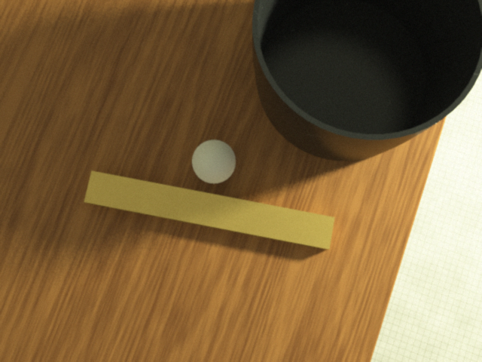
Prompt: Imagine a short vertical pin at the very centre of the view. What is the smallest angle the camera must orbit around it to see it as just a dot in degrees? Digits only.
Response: 9

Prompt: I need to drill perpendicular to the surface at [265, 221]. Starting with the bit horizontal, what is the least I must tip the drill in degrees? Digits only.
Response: 90

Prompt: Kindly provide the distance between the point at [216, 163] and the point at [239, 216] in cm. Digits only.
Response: 5.5

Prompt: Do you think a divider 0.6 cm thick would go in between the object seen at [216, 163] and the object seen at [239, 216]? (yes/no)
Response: yes

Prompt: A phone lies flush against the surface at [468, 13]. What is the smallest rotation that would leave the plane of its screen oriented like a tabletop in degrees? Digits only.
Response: 89

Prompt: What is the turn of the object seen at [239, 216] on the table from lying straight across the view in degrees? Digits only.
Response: 11

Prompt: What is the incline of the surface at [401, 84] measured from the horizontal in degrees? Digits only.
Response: 0

